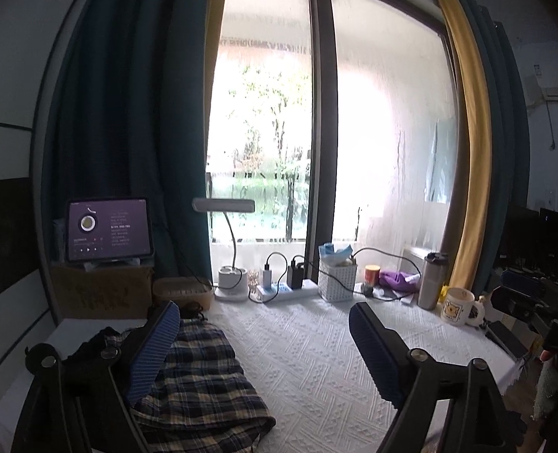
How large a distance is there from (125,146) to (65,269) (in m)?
0.362

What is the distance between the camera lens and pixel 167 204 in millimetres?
604

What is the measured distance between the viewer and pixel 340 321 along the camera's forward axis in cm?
58.4

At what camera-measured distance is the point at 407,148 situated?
32.26 inches

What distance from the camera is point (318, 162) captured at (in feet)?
2.460

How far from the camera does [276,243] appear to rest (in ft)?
2.654

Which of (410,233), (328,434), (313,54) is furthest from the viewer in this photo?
(410,233)

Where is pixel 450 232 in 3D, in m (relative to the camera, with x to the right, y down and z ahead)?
(0.730, 0.014, 0.825)

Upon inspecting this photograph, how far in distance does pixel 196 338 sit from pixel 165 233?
0.340 m

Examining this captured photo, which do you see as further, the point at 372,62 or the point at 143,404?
the point at 372,62

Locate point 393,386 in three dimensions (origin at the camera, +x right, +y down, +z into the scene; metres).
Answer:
(0.042, 0.056, 0.064)

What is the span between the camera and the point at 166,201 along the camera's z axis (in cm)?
60.3

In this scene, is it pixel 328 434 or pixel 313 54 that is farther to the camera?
pixel 313 54

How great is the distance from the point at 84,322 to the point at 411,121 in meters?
1.285

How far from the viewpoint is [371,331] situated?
88mm

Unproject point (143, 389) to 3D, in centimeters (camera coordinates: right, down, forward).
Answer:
(-4.9, 6.0, 6.2)

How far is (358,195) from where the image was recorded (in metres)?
0.807

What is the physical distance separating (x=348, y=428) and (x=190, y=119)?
0.707 metres

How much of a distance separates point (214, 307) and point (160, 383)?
1.106ft

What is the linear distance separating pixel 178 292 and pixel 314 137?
630 millimetres

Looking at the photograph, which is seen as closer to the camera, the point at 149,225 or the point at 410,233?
the point at 149,225

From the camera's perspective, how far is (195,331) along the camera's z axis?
0.400m

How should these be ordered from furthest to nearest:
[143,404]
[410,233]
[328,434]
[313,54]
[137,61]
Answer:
[410,233] → [313,54] → [137,61] → [328,434] → [143,404]
